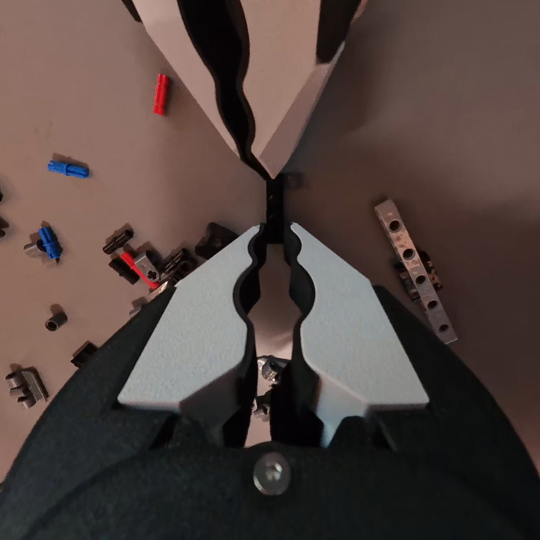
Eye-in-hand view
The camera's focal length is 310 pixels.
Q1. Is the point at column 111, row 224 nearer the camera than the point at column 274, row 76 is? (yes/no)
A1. No.

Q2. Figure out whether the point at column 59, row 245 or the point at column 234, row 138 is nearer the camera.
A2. The point at column 234, row 138.

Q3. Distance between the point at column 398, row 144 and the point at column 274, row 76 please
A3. 80 mm.

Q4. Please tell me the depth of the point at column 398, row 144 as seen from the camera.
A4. 136 mm.

